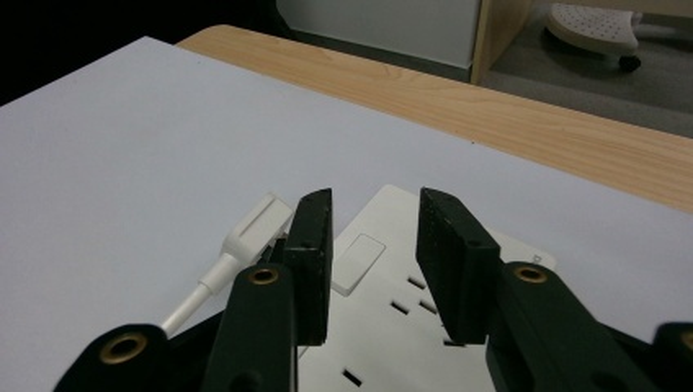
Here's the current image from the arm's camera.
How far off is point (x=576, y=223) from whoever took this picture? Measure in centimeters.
18.4cm
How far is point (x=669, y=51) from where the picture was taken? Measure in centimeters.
138.3cm
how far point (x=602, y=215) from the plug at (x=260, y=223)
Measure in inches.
6.9in
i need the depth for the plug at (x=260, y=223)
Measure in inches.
6.4in
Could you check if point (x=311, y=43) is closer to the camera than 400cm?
yep
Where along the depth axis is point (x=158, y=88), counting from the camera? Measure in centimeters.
33.2cm
